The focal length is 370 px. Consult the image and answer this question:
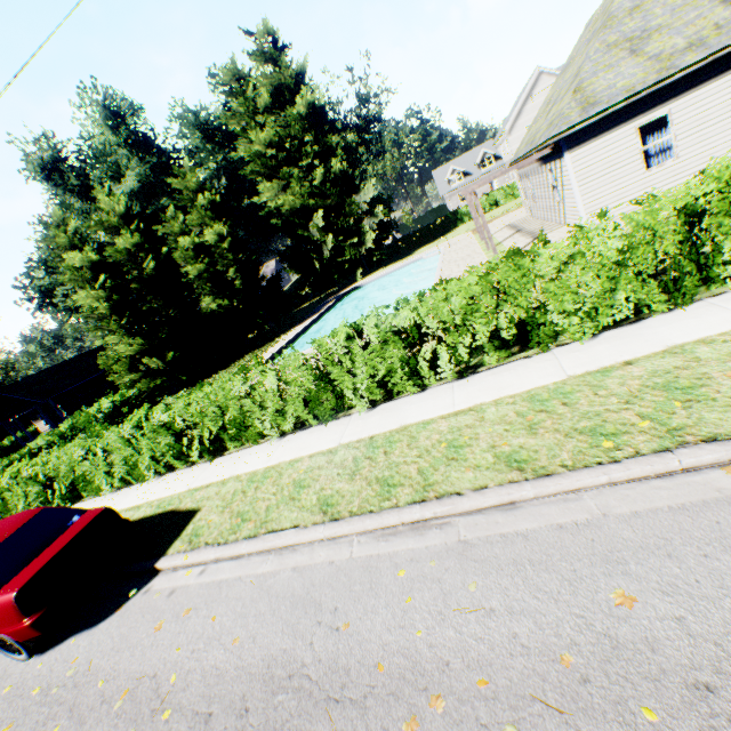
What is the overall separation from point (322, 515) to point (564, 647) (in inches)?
126

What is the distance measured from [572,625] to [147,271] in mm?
28811

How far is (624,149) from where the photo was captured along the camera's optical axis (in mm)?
12359

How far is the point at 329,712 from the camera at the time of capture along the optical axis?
115 inches

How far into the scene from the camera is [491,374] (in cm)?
659

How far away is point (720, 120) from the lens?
11.6m

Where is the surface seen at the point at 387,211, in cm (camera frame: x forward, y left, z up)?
(3859, -235, 1622)

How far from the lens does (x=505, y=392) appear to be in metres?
5.83

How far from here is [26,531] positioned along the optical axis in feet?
19.3

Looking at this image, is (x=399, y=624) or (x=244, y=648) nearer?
(x=399, y=624)

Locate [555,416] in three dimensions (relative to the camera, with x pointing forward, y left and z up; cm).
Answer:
(474, -247, -66)

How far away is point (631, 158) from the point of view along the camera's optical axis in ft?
40.7

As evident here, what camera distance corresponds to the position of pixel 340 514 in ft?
16.2

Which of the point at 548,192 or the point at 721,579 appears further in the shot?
the point at 548,192

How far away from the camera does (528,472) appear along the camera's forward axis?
4.10m

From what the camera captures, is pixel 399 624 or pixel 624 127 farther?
pixel 624 127

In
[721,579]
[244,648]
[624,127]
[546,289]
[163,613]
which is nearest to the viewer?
[721,579]

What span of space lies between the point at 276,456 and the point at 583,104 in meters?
14.9

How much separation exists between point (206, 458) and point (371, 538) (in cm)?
664

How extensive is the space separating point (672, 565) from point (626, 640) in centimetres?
70

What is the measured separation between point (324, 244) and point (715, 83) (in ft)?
101

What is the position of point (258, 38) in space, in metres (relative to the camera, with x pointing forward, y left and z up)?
(33.75, 9.86, 30.22)

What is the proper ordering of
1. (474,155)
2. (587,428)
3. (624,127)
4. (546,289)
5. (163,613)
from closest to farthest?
(587,428) < (163,613) < (546,289) < (624,127) < (474,155)
